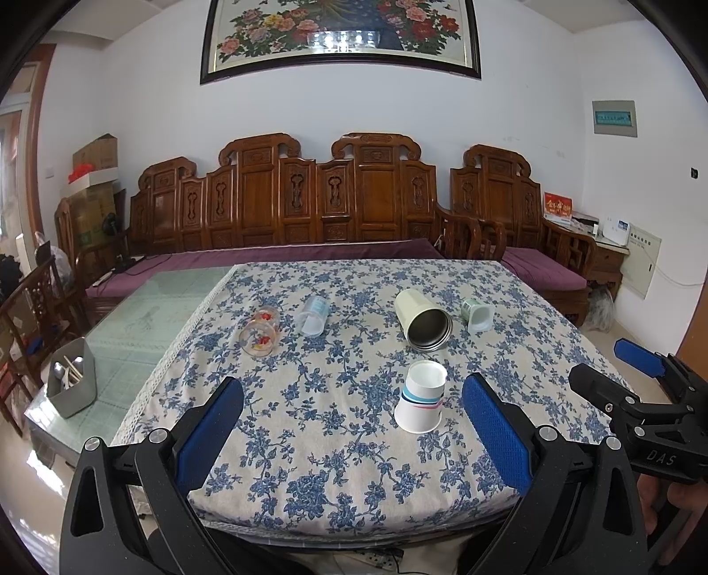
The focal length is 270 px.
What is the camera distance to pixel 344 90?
4.183 ft

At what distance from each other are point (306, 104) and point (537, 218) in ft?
5.505

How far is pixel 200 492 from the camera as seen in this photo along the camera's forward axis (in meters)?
0.237

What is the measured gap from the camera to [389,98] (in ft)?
4.267

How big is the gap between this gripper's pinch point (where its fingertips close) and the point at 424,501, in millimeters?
246

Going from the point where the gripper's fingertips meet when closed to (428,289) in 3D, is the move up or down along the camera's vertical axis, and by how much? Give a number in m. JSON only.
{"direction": "up", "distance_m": 0.066}

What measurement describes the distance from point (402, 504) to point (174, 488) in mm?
293

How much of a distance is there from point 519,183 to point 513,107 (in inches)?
22.30

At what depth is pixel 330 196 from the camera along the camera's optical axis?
1490 millimetres

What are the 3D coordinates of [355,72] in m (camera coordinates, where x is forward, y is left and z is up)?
(1.218, -0.016, 1.376)

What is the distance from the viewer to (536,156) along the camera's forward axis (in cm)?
139.8

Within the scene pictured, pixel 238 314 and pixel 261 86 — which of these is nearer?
pixel 238 314

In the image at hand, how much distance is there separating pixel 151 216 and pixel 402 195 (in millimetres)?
1708

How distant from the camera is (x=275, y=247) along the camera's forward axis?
146.1cm

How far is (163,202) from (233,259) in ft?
2.715

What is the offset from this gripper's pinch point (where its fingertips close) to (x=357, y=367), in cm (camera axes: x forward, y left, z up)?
(33.6, -0.8, -8.3)

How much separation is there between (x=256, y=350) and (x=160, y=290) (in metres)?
0.547

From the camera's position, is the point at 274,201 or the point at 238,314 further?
the point at 274,201

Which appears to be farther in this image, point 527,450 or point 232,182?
point 232,182

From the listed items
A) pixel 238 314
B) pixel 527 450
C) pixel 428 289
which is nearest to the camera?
pixel 527 450

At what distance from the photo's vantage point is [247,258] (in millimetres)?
1328

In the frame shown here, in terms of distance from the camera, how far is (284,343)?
0.526 m

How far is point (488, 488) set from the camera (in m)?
0.248

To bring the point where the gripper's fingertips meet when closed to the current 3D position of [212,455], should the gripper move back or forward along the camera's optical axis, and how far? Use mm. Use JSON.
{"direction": "back", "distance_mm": 53}

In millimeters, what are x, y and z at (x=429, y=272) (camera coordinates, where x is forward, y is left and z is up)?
(847, -243, 90)

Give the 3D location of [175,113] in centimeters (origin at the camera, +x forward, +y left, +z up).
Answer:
(122.5, 122.3, 128.5)

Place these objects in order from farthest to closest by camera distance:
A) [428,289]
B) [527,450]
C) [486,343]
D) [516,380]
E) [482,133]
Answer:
1. [482,133]
2. [428,289]
3. [486,343]
4. [516,380]
5. [527,450]
